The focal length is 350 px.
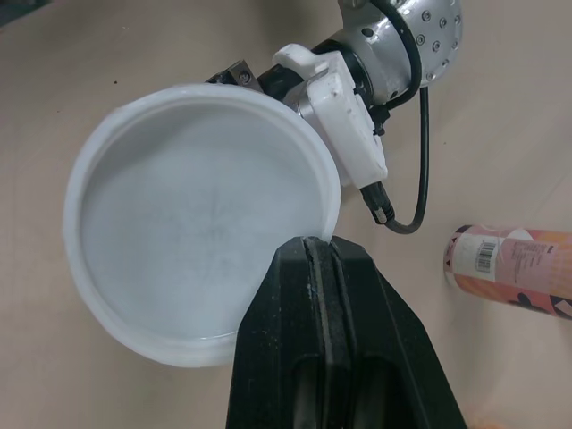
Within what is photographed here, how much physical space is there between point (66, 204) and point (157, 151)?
2.6 centimetres

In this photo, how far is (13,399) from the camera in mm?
188

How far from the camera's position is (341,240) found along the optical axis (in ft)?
0.290

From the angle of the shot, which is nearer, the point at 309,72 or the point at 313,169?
the point at 313,169

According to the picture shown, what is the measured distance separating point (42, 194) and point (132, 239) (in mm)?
128

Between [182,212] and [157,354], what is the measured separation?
3.9 cm

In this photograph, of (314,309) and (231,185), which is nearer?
(314,309)

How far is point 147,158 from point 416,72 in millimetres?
163

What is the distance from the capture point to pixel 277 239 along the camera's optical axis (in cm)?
10.5

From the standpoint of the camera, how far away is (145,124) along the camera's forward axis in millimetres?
87

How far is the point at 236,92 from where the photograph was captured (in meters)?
0.086

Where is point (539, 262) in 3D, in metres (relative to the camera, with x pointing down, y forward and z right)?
(0.037, 0.260, 0.191)

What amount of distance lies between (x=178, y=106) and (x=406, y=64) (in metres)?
0.155

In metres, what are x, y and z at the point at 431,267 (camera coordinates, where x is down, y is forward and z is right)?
(0.049, 0.320, 0.133)

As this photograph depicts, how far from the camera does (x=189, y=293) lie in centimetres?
10.2

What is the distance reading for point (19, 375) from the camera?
188 mm

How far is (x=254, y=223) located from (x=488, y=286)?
0.886 ft

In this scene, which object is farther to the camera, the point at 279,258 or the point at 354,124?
the point at 354,124

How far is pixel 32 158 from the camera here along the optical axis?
18.5cm

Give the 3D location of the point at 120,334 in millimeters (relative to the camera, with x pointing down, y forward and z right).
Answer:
(31, 88, -42)

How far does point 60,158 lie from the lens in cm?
19.0

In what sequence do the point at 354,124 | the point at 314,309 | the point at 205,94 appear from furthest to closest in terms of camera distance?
the point at 354,124
the point at 205,94
the point at 314,309

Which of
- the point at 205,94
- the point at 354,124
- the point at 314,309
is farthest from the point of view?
the point at 354,124
